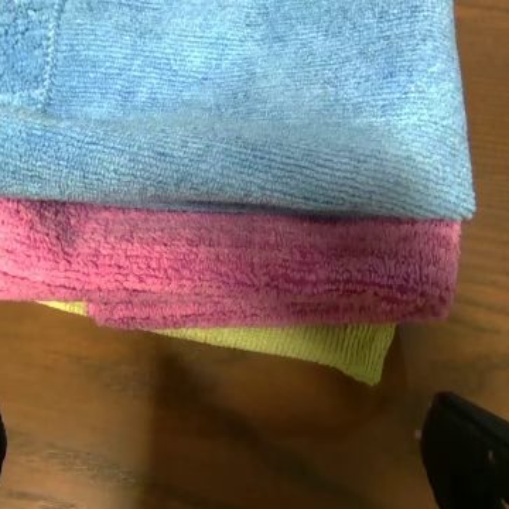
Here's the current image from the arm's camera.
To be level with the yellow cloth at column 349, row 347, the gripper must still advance 6.0 centimetres.
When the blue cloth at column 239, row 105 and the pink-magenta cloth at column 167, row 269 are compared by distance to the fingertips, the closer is the pink-magenta cloth.
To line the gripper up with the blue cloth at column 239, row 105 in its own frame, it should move 1.1 centimetres right and 5.2 centimetres up.
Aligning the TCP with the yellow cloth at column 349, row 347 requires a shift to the right.
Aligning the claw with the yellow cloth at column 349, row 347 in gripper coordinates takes 5.2 centimetres right and 2.8 centimetres down.
